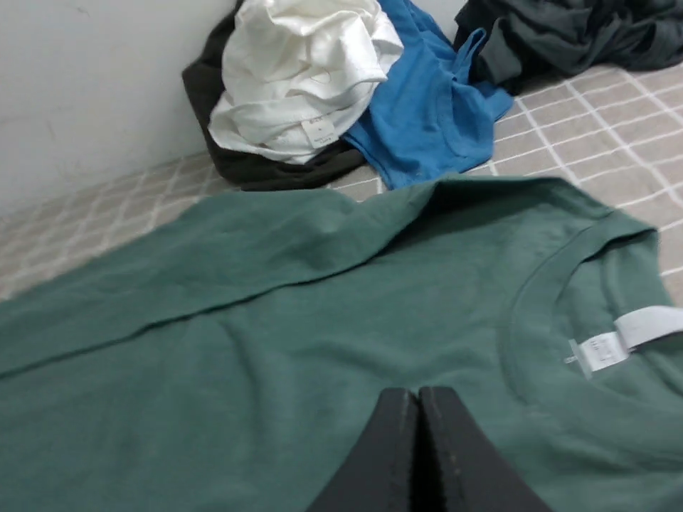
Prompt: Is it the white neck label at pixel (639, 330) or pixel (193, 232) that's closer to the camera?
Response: The white neck label at pixel (639, 330).

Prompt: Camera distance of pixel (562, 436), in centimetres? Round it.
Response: 28 centimetres.

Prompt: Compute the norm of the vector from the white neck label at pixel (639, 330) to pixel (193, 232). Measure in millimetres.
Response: 399 millimetres.

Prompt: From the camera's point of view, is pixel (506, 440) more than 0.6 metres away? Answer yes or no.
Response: No.

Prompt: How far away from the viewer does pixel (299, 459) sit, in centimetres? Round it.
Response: 34 centimetres.

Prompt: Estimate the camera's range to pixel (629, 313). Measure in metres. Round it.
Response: 0.33 metres.

